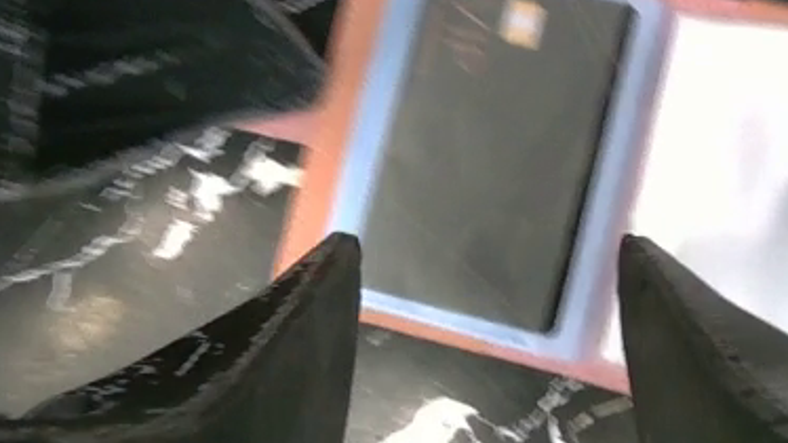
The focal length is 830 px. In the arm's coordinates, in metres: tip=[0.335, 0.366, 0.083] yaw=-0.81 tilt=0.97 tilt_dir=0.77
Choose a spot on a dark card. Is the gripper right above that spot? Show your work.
Dark card: pixel (485, 165)
Spot straight below the gripper: (500, 256)
Gap right in the picture ≈ -0.003 m
Gap up in the picture ≈ 0.023 m
Picture right, in the arm's axes = (cos(yaw), sin(yaw)) = (cos(-0.81), sin(-0.81)) = (0.689, -0.724)
Picture up, in the arm's axes = (-sin(yaw), cos(yaw)) = (0.724, 0.689)
Move = gap right · picture right + gap up · picture up = -0.003 · (0.689, -0.724) + 0.023 · (0.724, 0.689) = (0.015, 0.018) m
Target = tip + move = (0.335, 0.366) + (0.015, 0.018) = (0.350, 0.384) m
Distance to move = √(0.015² + 0.018²) = 0.023 m
Lined up (within 0.02 m)? 0.023 ≥ 0.02, so no
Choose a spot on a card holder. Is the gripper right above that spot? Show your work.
Card holder: pixel (527, 108)
Spot straight below the gripper: (500, 256)
Gap right in the picture ≈ 0.008 m
Gap up in the picture ≈ 0.037 m
Picture right, in the arm's axes = (cos(yaw), sin(yaw)) = (cos(-0.81), sin(-0.81)) = (0.689, -0.724)
Picture up, in the arm's axes = (-sin(yaw), cos(yaw)) = (0.724, 0.689)
Move = gap right · picture right + gap up · picture up = 0.008 · (0.689, -0.724) + 0.037 · (0.724, 0.689) = (0.032, 0.020) m
Target = tip + move = (0.335, 0.366) + (0.032, 0.020) = (0.367, 0.386) m
Distance to move = √(0.032² + 0.020²) = 0.038 m
Lined up (within 0.02 m)? 0.038 ≥ 0.02, so no
